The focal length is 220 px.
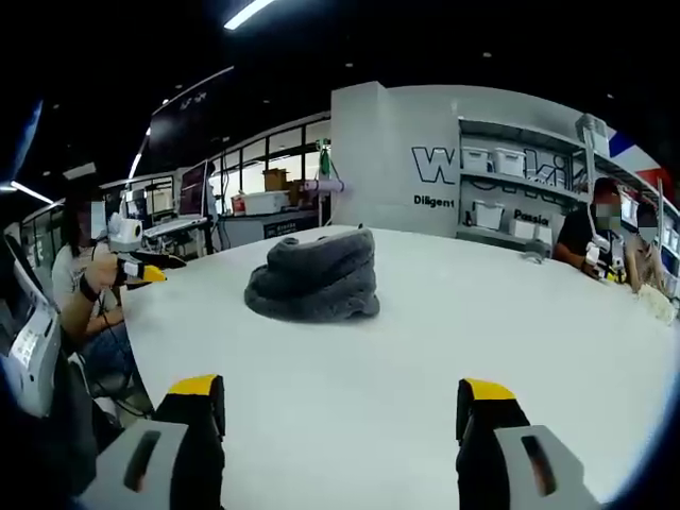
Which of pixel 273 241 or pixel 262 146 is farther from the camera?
pixel 262 146

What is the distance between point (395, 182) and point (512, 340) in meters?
2.86

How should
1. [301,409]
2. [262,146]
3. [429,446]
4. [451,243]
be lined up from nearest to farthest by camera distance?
[429,446]
[301,409]
[451,243]
[262,146]

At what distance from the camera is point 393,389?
0.671ft

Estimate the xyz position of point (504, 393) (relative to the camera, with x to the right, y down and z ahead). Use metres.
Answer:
(0.076, 0.056, 0.072)

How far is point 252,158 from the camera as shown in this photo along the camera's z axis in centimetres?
443.8

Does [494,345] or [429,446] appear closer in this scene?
[429,446]

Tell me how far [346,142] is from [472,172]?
1.81 meters

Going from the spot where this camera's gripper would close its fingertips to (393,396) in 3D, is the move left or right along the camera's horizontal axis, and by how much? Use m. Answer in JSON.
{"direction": "right", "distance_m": 0.041}

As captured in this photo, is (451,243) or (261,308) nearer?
(261,308)

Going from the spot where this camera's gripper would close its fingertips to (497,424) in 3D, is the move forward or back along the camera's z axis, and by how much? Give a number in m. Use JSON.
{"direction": "back", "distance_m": 0.073}

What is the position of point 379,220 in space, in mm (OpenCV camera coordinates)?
(530, -736, 3001)

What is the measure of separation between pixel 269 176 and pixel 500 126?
3031 mm

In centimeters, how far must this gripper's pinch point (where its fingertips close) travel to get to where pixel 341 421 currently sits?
8.8

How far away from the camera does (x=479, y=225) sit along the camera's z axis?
208.0 centimetres

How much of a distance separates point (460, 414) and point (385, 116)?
327.9 centimetres

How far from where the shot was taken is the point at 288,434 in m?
0.15

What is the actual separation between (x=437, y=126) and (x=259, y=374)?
3268mm

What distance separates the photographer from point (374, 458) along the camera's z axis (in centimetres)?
13.1

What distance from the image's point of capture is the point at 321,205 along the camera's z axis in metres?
2.90

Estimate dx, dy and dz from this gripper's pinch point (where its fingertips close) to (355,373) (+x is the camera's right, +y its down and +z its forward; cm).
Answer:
(0.4, 5.5, 10.2)

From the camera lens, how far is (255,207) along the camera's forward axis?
2.32 metres

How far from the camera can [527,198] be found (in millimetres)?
2035

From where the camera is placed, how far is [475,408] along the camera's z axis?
0.07 m

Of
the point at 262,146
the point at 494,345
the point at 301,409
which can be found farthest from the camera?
the point at 262,146

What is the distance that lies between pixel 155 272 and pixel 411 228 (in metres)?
3.00

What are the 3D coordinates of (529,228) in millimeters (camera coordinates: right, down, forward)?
(1998, -477, 1720)
